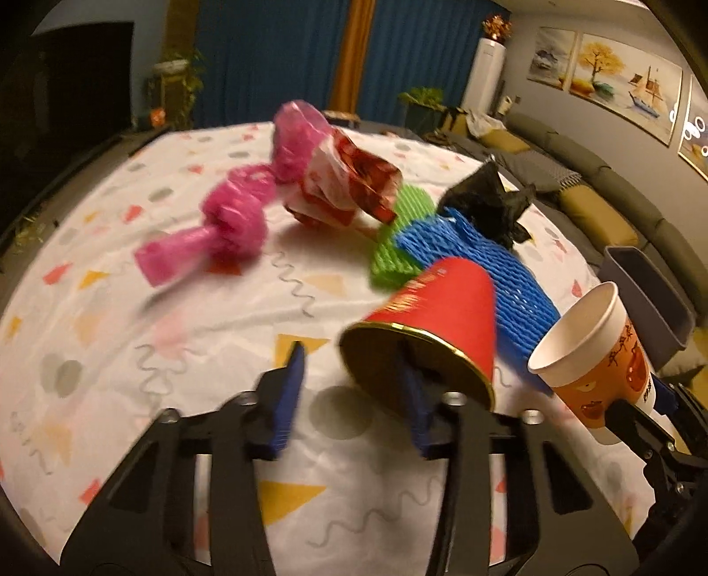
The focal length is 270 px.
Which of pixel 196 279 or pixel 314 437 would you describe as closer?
pixel 314 437

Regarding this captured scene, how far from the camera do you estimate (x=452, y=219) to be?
0.208 m

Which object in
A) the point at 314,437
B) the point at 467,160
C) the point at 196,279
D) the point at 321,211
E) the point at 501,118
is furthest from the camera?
the point at 501,118

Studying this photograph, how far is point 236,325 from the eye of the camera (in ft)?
0.506

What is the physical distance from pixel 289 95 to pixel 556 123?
2856 millimetres

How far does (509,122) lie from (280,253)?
311.0 cm

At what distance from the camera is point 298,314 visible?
16.9cm

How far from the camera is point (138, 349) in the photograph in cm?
12.5

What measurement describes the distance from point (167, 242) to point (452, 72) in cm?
365.4

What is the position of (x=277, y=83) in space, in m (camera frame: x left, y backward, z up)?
(0.824, -2.334, 2.201)

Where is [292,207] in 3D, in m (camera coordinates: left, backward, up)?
(0.046, -0.203, 0.058)

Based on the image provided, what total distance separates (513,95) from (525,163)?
1.564 m

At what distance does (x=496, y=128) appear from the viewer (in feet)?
6.694

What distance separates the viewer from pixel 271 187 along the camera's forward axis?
0.203 m

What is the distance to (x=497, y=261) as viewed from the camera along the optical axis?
0.186 meters

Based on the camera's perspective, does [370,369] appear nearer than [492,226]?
Yes

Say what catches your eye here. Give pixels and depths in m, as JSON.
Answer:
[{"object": "pink bag", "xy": [230, 221], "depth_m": 0.165}, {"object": "tipped red cup", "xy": [434, 319], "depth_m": 0.103}]

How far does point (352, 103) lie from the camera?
2.634 meters
